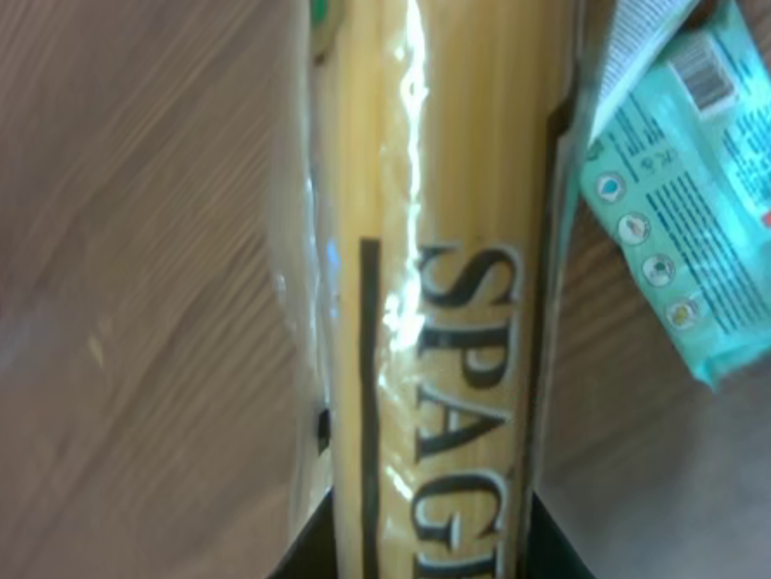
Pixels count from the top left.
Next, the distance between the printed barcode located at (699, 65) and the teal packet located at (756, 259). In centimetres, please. Around 7.7 cm, point to point.
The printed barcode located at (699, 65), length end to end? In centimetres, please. Around 2.6 cm long.
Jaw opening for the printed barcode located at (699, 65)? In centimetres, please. It measures about 1.5 cm.
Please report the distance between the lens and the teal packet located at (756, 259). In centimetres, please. About 20.7 cm from the camera.
